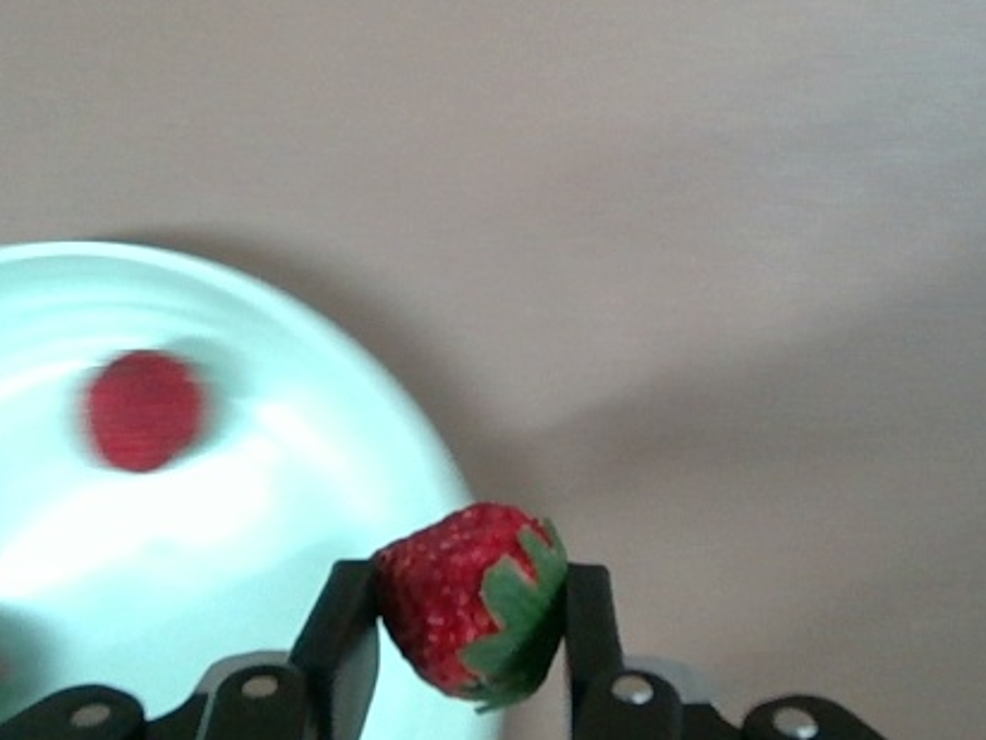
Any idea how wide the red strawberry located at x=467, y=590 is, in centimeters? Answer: 2.9 cm.
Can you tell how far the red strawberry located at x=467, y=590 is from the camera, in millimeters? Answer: 142 mm.
